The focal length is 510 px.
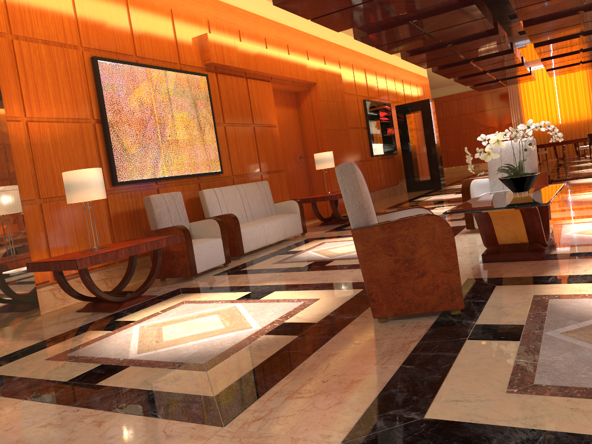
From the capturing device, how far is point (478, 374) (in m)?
2.12

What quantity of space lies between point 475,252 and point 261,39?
5839mm

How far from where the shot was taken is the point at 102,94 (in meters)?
5.72

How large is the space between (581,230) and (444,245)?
2.82 m

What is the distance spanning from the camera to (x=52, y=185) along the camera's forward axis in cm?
513

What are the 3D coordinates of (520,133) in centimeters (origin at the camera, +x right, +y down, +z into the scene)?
(197, -60, 451)

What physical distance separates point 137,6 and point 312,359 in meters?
5.43

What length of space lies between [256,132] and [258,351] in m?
5.99

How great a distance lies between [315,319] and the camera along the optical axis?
3.29 m

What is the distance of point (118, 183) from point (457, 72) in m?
12.3

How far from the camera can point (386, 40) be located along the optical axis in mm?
9989

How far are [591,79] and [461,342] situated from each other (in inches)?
929

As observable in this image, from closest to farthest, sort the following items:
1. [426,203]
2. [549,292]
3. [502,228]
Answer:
[549,292]
[502,228]
[426,203]

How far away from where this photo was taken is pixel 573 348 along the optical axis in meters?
2.23

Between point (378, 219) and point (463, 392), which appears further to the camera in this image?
point (378, 219)

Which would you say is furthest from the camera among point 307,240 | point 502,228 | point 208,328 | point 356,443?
point 307,240

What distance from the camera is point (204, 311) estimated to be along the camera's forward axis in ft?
13.0

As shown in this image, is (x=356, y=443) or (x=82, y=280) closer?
(x=356, y=443)

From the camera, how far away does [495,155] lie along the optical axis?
4361mm

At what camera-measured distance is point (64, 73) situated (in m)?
5.39

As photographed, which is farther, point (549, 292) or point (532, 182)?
point (532, 182)

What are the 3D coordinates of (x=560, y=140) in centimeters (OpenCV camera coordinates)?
(221, -51, 428)

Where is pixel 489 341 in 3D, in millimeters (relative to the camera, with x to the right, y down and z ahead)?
(929, 675, 2462)
